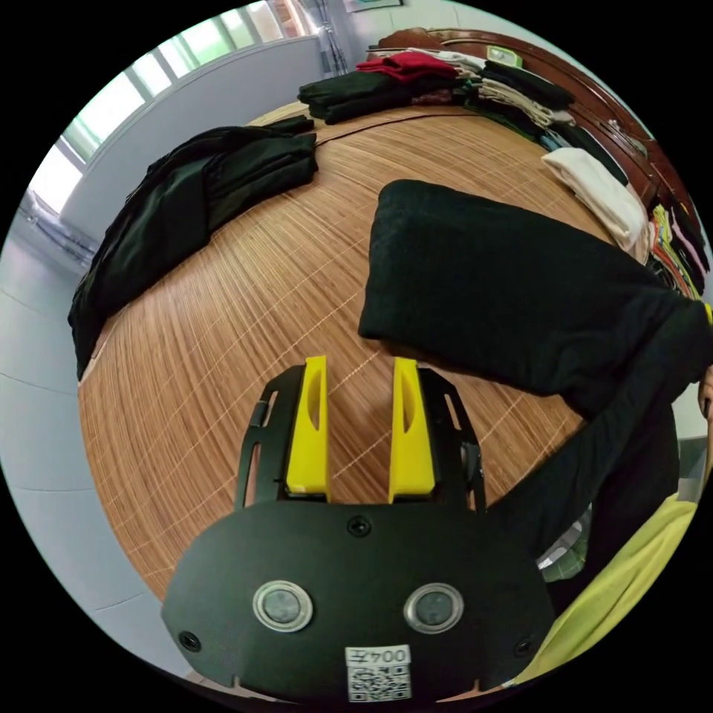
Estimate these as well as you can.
How much extra depth does pixel (219, 281) have over pixel (368, 460)? (Unit: millimetres) Just the number. 89
What is the depth value of pixel (350, 325)? (Unit: millimetres) Just the number. 258
how far away is pixel (378, 334) from the camera in this shot
(Unit: millimetres) Just the number. 229
what is distance of pixel (229, 483) to the camera
(Unit: millimetres) Just the number. 234
the depth at pixel (263, 337)? (Unit: millimetres) Just the number. 271
Estimate the camera's range to pixel (173, 343). (Unit: millimetres) Just the number. 297
